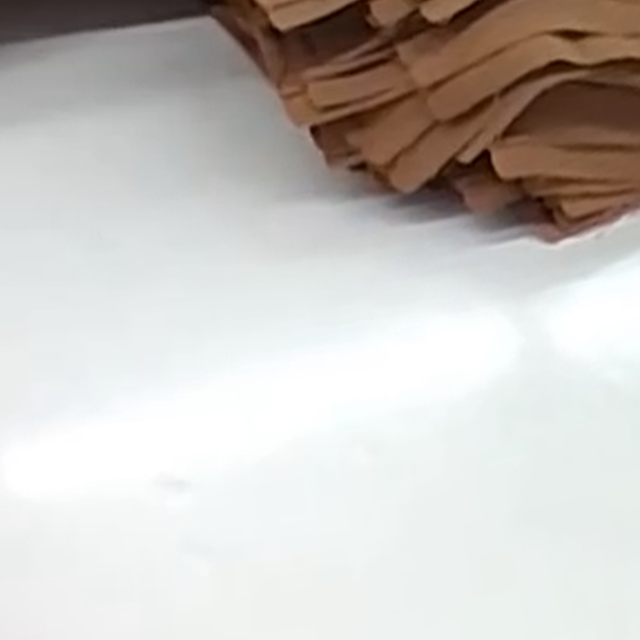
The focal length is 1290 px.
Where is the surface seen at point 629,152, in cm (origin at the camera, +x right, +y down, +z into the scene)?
(11.2, -6.0, 45.5)

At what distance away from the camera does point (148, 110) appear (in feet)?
1.665

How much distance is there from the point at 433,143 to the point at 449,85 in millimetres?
21

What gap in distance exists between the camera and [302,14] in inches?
17.89

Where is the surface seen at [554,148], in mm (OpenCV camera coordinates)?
(81, -60, 440)

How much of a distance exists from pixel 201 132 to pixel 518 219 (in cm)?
13.2

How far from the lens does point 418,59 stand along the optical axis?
44.8 centimetres

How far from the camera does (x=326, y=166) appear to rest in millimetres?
462

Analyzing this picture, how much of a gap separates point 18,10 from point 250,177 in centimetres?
17.6

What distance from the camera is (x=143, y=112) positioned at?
508 millimetres

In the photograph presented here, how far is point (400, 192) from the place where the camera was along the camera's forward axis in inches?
17.81

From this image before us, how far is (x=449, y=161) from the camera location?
17.46 inches

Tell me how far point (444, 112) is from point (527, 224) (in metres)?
0.049

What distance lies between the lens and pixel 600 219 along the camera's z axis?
0.452 m

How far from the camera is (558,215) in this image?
44.5cm

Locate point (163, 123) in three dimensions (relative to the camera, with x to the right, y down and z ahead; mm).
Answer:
(-60, -76, 503)
